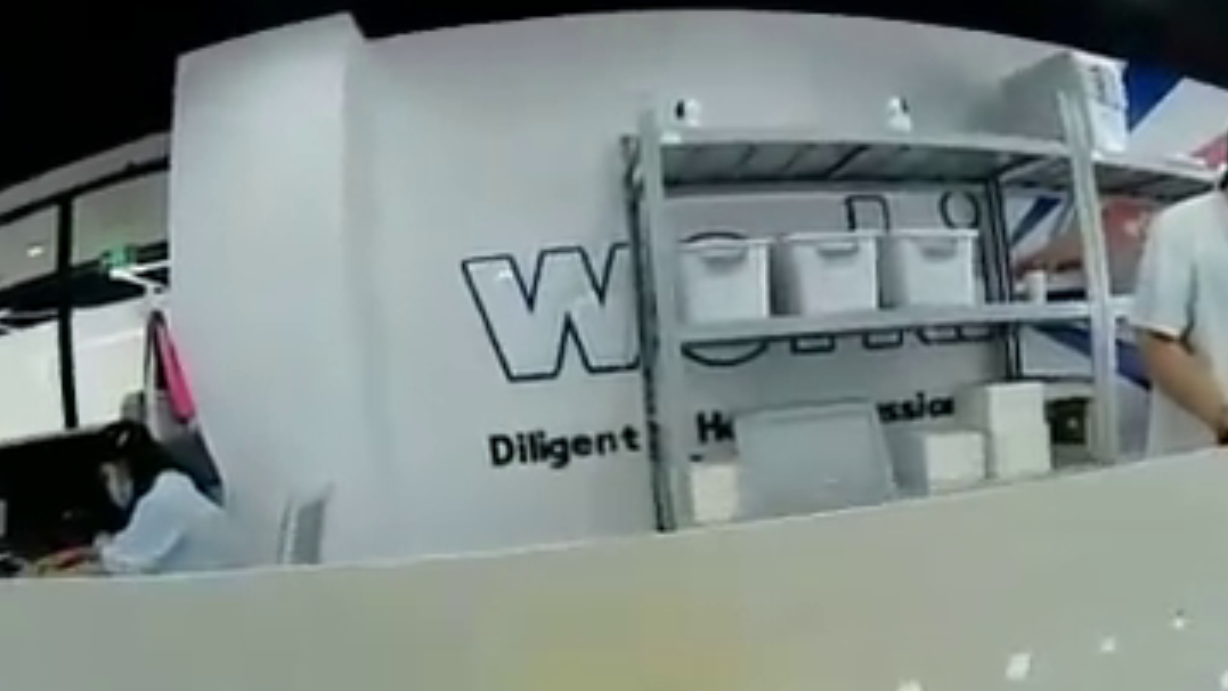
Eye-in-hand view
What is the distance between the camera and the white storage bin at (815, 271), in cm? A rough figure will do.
201 cm
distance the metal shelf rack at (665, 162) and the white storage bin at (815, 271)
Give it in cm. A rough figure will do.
56 cm
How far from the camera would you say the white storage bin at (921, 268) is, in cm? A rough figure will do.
202 cm
